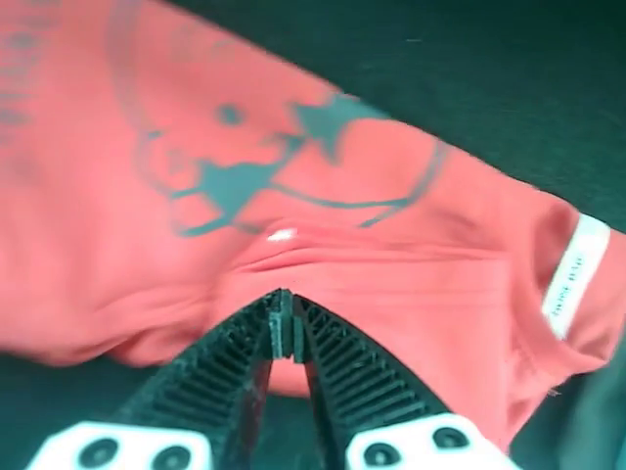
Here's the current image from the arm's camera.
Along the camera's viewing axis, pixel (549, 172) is 19.8 centimeters out.
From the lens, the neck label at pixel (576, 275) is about 18.0 centimeters away.
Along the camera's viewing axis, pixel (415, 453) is 7.5 centimeters out.
